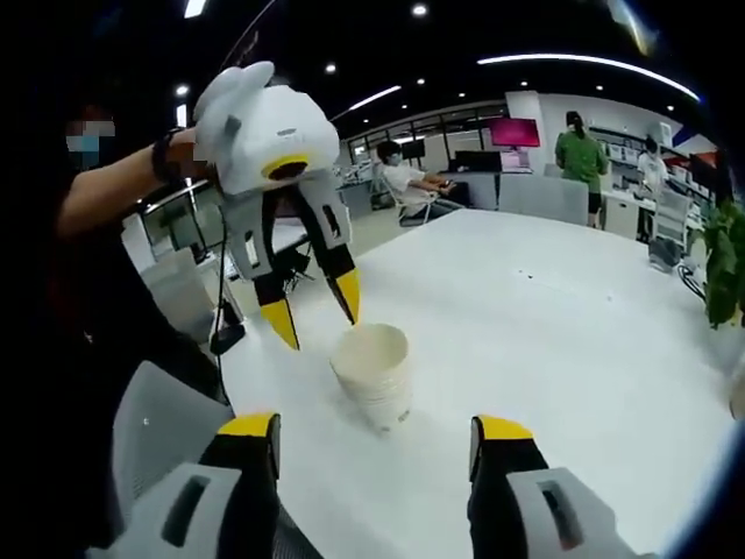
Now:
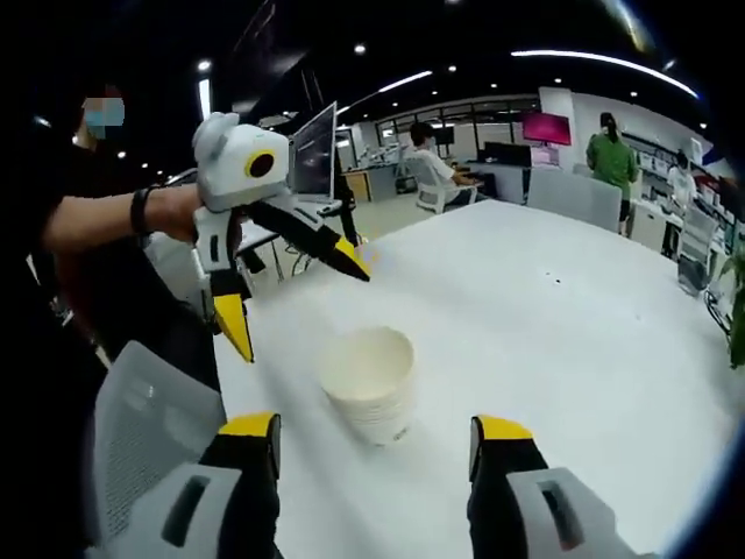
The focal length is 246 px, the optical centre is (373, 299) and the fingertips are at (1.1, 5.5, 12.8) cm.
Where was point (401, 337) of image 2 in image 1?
[397, 331]
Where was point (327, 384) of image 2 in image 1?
[339, 368]
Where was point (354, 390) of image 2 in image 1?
[361, 373]
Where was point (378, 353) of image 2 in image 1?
[379, 344]
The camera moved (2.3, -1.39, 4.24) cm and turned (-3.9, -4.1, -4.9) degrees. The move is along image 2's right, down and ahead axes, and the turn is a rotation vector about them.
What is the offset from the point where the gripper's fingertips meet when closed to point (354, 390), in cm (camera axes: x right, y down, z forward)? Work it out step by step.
Same point in image 1: (361, 373)
Lens distortion: small
With the camera's turn undone = (361, 373) rotated by (3.9, 4.1, 4.9) degrees = (373, 354)
Shift in y = 354 − 390 = -36 px
Pixels from centre = 354 − 299 = 55 px
Depth = (focal length × move down − pixels from centre × move ahead) / shift = (246 × (-1.39) − 55 × 4.24) / (-36) = (-341.94 − 233.2) / (-36) = -575.14 / (-36) = 16.0 cm
Right of the camera ≈ -1.3 cm
Down from the camera ≈ 6.3 cm
From the fingertips = (right, down, depth) − fingertips = (-1.3, 6.3, 16.0) − (1.1, 5.5, 12.8) = (-2.4, 0.8, 3.2) cm
Between the fingers? no
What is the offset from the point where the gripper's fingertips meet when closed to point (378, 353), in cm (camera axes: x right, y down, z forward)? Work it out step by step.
Same point in image 1: (379, 344)
Lens distortion: small
With the camera's turn undone = (379, 344) rotated by (3.9, 4.1, 4.9) degrees = (393, 328)
Shift in y = 328 − 353 = -25 px
Pixels from centre = 328 − 299 = 29 px
Depth = (focal length × move down − pixels from centre × move ahead) / shift = (246 × (-1.39) − 29 × 4.24) / (-25) = (-341.94 − 122.96) / (-25) = -464.9 / (-25) = 18.6 cm
Right of the camera = (x − centre x) × depth / focal length = (378 − 373) × 18.6 / 246 = 0.4 cm
Down from the camera = (y − centre y) × depth / focal length = (353 − 299) × 18.6 / 246 = 4.1 cm
From the fingertips = (right, down, depth) − fingertips = (0.4, 4.1, 18.6) − (1.1, 5.5, 12.8) = (-0.7, -1.4, 5.8) cm
Between the fingers? no
